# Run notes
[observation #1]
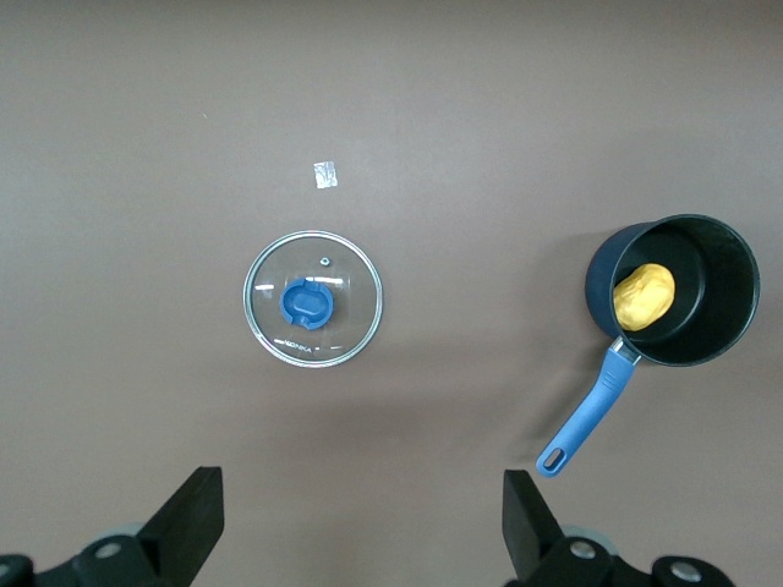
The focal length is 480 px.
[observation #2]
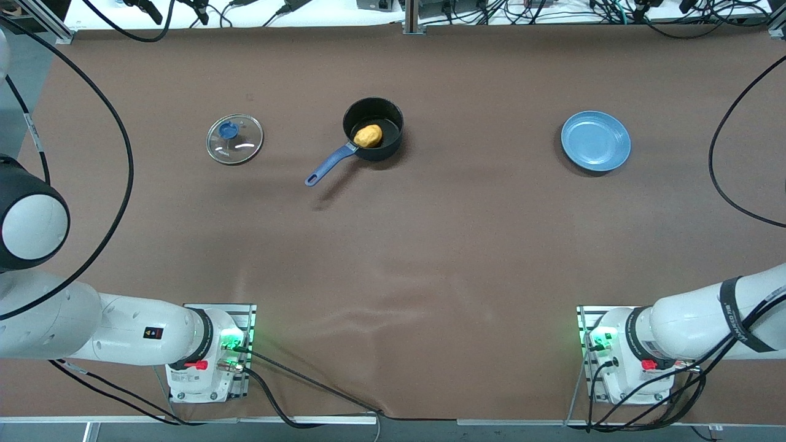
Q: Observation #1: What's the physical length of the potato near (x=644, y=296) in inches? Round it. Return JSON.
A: {"value_in": 3}
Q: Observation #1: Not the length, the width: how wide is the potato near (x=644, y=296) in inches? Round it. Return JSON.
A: {"value_in": 2}
